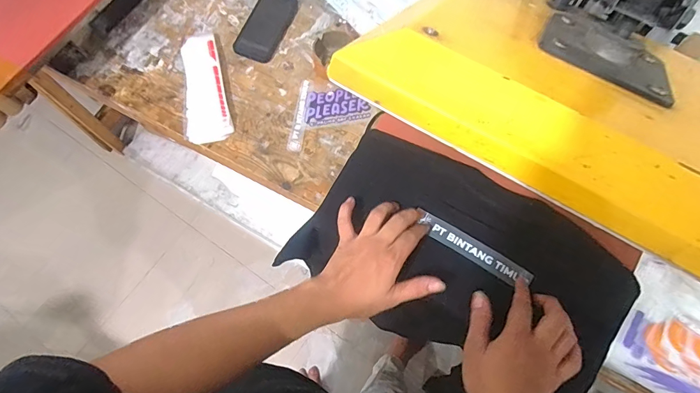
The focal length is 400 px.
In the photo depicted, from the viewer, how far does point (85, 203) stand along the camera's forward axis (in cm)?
157.7

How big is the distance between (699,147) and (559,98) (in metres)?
0.109

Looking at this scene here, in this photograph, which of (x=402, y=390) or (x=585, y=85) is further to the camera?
(x=402, y=390)

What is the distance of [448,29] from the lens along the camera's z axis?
0.334 m

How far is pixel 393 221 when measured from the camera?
491 millimetres

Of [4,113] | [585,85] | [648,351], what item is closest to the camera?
[585,85]

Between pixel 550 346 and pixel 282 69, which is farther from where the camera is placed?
pixel 282 69

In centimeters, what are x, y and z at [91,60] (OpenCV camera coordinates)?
(-52.9, -27.8, 79.5)

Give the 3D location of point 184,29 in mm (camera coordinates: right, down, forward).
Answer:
(-353, -354, 834)

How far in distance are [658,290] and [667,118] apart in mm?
421

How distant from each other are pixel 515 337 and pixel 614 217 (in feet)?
0.715

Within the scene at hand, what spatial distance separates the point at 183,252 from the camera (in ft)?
4.560

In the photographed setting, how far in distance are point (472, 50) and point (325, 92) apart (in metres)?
0.488

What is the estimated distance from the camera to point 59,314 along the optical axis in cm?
140.9

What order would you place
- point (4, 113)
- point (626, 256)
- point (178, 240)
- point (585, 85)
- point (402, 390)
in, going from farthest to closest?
point (4, 113), point (178, 240), point (402, 390), point (626, 256), point (585, 85)

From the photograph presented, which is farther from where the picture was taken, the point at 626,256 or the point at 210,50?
the point at 210,50

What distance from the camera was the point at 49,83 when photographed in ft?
3.656

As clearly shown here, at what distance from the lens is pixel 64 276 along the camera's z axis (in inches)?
61.94

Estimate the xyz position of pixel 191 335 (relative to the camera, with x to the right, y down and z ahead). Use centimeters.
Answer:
(-15.2, 13.2, 37.5)

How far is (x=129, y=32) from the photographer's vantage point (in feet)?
2.720

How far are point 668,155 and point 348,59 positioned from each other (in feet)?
0.767

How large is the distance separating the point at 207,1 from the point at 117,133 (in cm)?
90.5

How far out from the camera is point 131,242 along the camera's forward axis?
155.9cm
